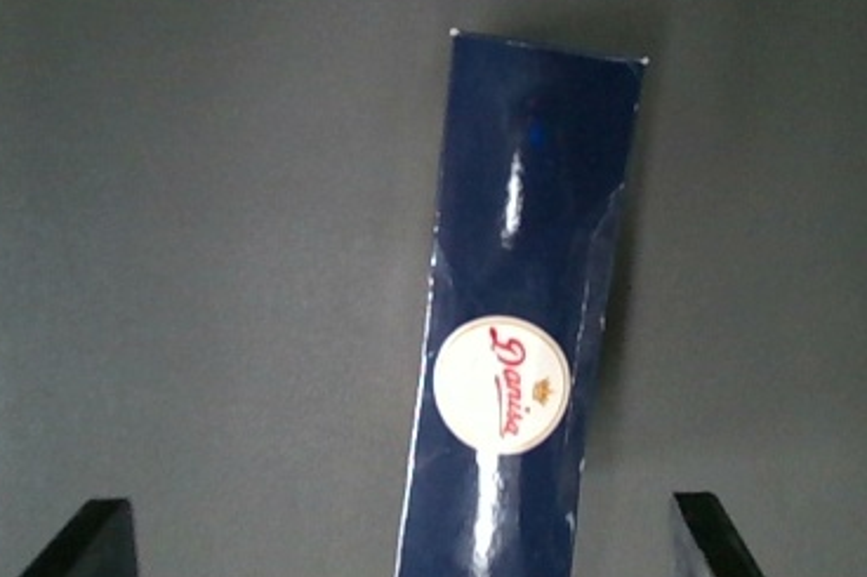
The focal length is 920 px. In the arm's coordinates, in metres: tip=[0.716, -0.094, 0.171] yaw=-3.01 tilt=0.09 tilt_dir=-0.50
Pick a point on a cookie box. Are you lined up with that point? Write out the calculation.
Cookie box: at (517, 359)
Going straight down, the gripper lands at: (417, 423)
Offset right in the picture ≈ 0.022 m
Offset up in the picture ≈ 0.015 m
Picture right, in the arm's axes = (cos(yaw), sin(yaw)) = (cos(-3.01), sin(-3.01)) = (-0.991, -0.131)
Picture up, in the arm's axes = (-sin(yaw), cos(yaw)) = (0.131, -0.991)
Move = offset right × picture right + offset up × picture up = 0.022 × (-0.991, -0.131) + 0.015 × (0.131, -0.991) = (-0.020, -0.018) m
Goal = tip + move = (0.716, -0.094) + (-0.020, -0.018) = (0.696, -0.112) m
Length of the move = √((-0.020)² + (-0.018)²) = 0.027 m
Lined up (within 0.02 m)? 0.027 ≥ 0.02, so no
